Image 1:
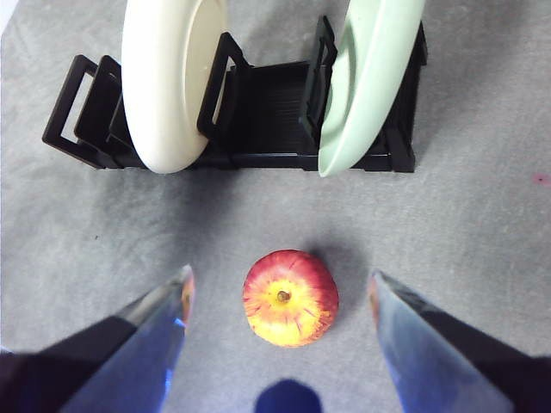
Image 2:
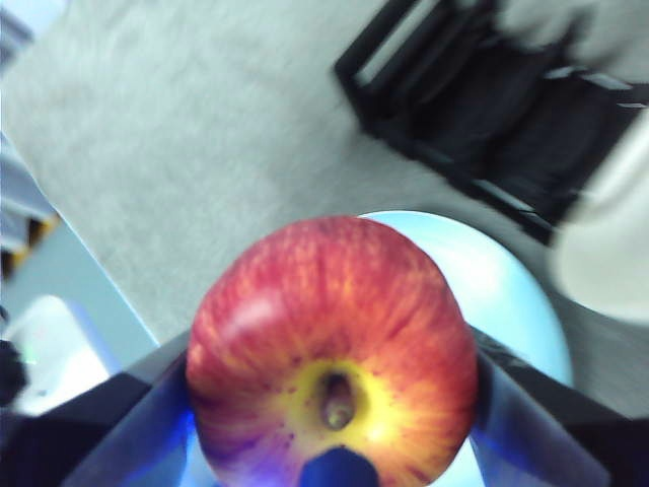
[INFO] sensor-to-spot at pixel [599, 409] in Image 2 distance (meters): 0.09
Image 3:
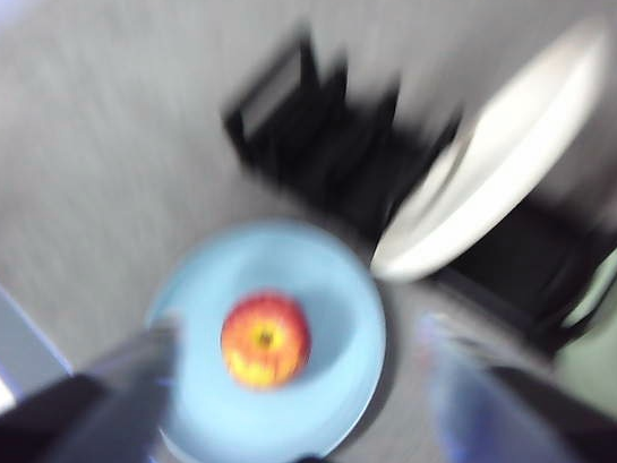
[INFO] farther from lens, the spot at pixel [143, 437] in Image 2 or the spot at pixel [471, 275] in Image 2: spot at pixel [471, 275] in Image 2
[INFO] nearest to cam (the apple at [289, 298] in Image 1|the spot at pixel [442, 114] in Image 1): apple at [289, 298] in Image 1
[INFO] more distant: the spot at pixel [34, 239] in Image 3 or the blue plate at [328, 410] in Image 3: spot at pixel [34, 239] in Image 3
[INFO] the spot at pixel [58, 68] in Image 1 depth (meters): 0.63
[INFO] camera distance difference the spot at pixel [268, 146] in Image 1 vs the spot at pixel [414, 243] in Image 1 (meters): 0.09
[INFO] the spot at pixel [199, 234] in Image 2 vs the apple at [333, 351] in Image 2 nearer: apple at [333, 351] in Image 2
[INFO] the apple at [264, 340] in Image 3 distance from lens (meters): 0.36
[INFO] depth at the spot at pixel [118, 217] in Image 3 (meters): 0.51
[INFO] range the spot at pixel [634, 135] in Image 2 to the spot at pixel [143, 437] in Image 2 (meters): 0.29
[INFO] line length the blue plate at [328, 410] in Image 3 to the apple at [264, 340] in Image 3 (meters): 0.08
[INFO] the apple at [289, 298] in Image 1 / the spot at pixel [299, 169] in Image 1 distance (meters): 0.14
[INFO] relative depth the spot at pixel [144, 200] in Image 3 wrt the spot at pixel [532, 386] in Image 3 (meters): 0.42
